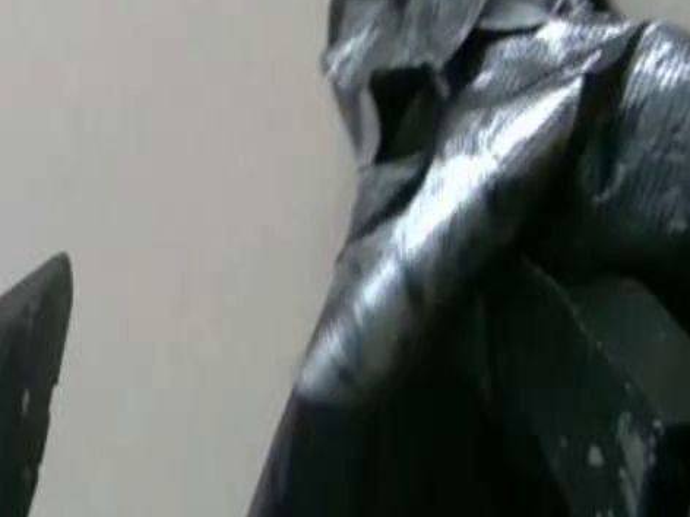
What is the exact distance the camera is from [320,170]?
0.692 ft

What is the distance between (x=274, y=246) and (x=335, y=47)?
0.070 metres

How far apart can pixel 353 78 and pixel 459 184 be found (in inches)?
1.49

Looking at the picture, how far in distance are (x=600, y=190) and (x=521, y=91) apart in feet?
0.062

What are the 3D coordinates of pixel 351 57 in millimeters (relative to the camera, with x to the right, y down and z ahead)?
(1, -34, 162)

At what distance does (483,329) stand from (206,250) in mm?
115

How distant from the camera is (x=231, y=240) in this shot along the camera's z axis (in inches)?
9.19

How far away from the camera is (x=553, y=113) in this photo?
5.15 inches

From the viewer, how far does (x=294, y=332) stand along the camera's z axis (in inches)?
8.64

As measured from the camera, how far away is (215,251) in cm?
23.8

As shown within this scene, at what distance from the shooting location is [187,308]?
0.247 meters

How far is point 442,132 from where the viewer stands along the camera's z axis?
0.144 metres

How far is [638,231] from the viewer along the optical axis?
0.131m

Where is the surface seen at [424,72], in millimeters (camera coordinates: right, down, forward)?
(16, -29, 151)

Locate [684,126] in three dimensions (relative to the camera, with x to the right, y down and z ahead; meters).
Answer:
(0.055, -0.017, 0.126)

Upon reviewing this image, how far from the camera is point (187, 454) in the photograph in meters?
0.249

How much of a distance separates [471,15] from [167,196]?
0.139m
